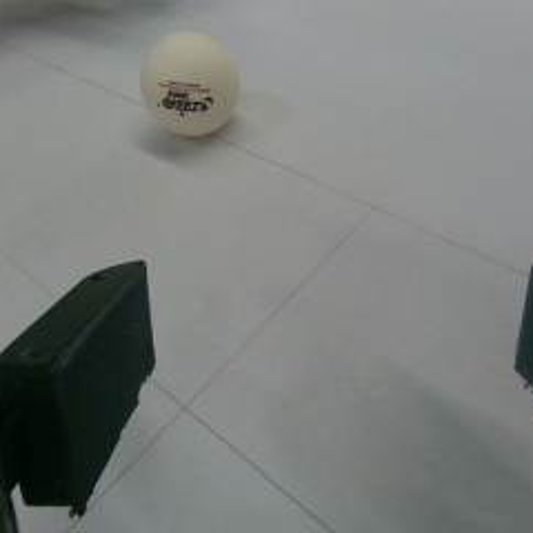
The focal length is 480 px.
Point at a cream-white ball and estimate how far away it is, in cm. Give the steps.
Pixel: (187, 69)
Opposite edges: (189, 32), (189, 134)
Apparent size = 134 - 32 = 102 px
Actual size ~ 3.8 cm
Distance = focal length * actual size / apparent size = 480 * 3.8 / 102 = 17.9 cm
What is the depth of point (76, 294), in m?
0.081
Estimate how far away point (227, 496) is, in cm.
11.5
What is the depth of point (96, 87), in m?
0.247
